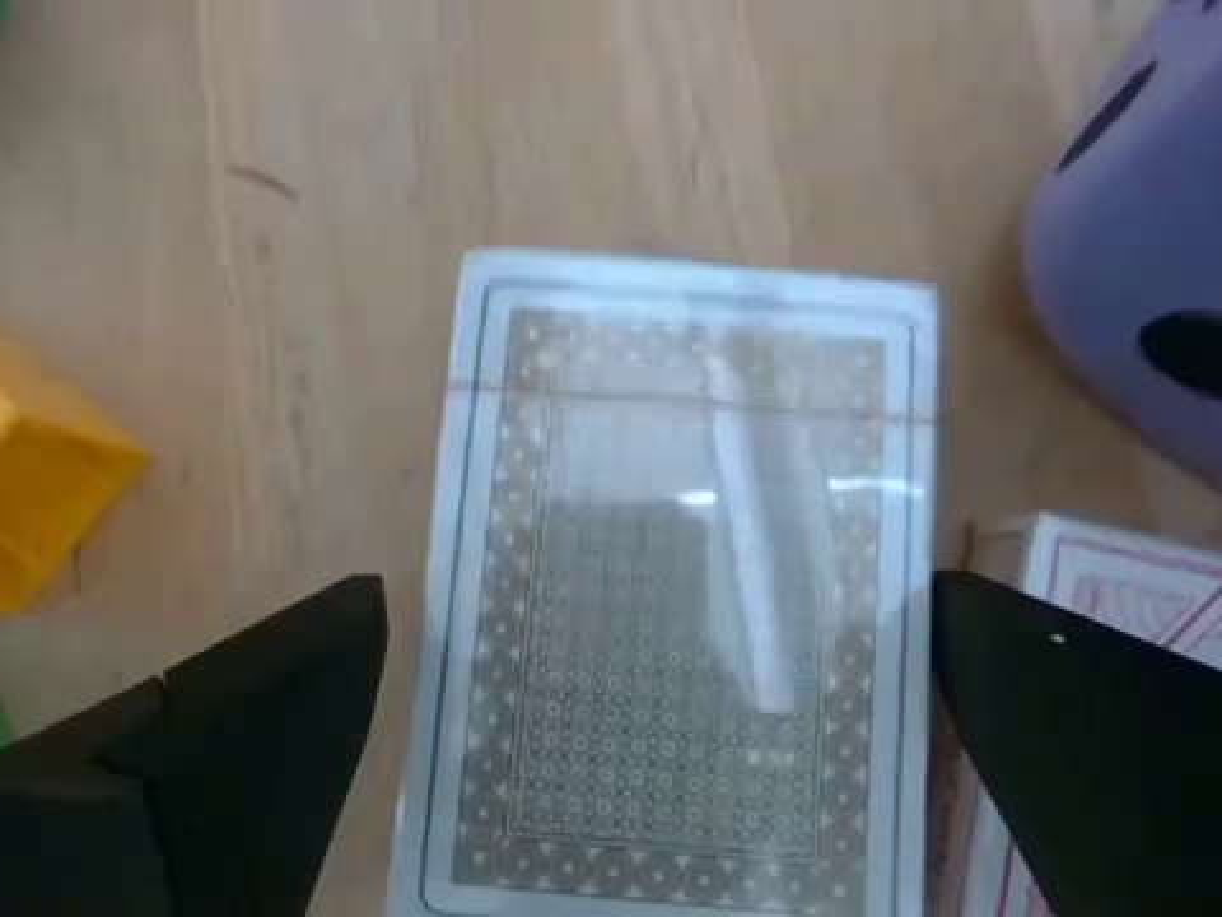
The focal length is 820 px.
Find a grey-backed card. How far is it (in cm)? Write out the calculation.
Location: (678, 574)
Endpoints: (427, 581), (929, 595)
Span in pixels = sqrt((929 - 427)^2 + (595 - 581)^2) = 502 px
Physical span: about 6.2 cm
Distance from the camera = focal length * physical span / span in pixels = 820 * 6.2 / 502 = 10.1 cm
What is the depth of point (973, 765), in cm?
9.6
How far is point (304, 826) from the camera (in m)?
0.082
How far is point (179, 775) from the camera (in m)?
0.061
